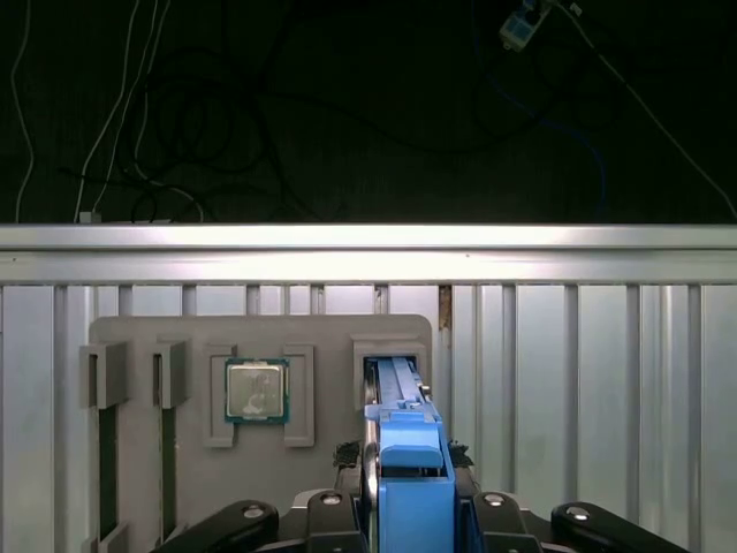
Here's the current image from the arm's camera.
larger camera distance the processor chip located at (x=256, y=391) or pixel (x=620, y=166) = Pixel (x=620, y=166)
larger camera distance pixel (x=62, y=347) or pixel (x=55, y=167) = Pixel (x=55, y=167)
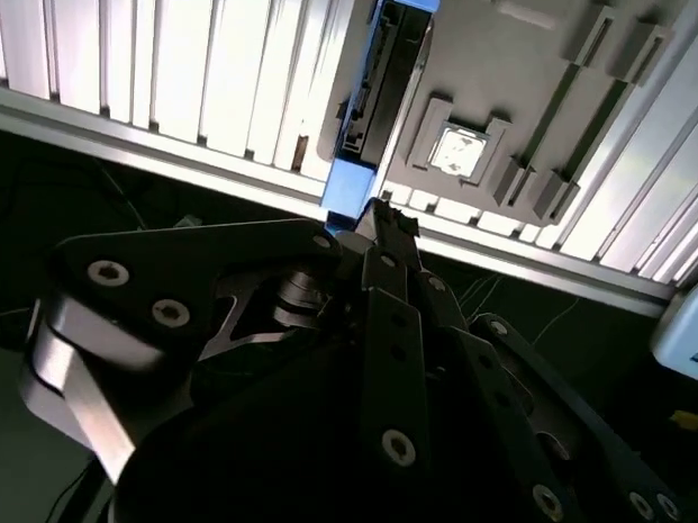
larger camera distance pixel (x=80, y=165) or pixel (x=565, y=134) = Pixel (x=80, y=165)
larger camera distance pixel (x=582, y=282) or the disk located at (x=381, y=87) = Pixel (x=582, y=282)
